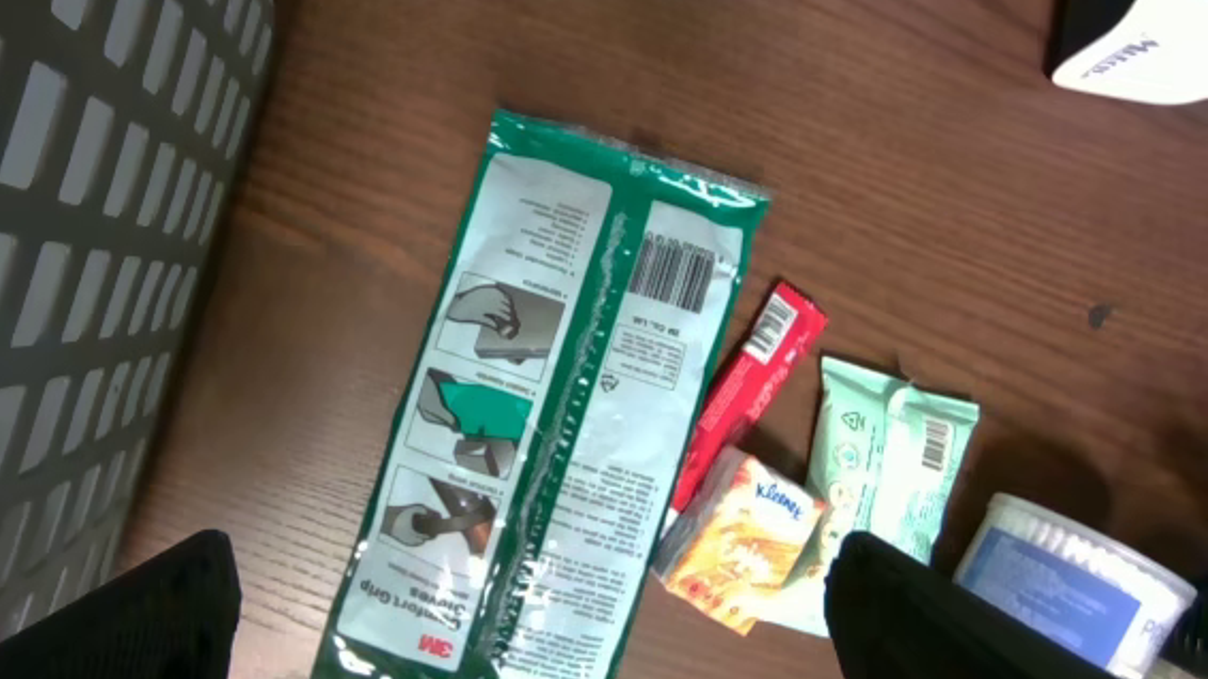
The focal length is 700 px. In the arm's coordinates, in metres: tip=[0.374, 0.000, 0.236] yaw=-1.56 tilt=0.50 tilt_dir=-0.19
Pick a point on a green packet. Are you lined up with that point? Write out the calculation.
Green packet: pixel (598, 261)
Going straight down, the gripper lands at: (475, 412)
Gap right in the image ~ 0.057 m
Gap up in the image ~ 0.070 m
Image right, in the arm's axes = (cos(yaw), sin(yaw)) = (cos(-1.56), sin(-1.56)) = (0.011, -1.000)
Image up, in the arm's axes = (-sin(yaw), cos(yaw)) = (1.000, 0.011)
Move = gap right * image right + gap up * image up = 0.057 * (0.011, -1.000) + 0.070 * (1.000, 0.011) = (0.071, -0.056) m
New position = tip + move = (0.374, 0.000) + (0.071, -0.056) = (0.445, -0.056) m
Distance to move = sqrt(0.071**2 + (-0.056)**2) = 0.090 m
Lined up (within 0.02 m)? 0.090 >= 0.02, so no
